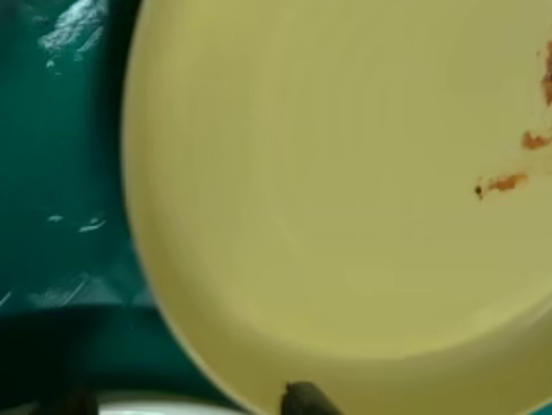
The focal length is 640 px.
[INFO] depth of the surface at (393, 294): 0.195 m
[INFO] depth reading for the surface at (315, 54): 0.157 m
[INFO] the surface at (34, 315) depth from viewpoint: 0.153 m
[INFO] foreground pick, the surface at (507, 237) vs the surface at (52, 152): the surface at (52, 152)
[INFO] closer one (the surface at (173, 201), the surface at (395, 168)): the surface at (173, 201)
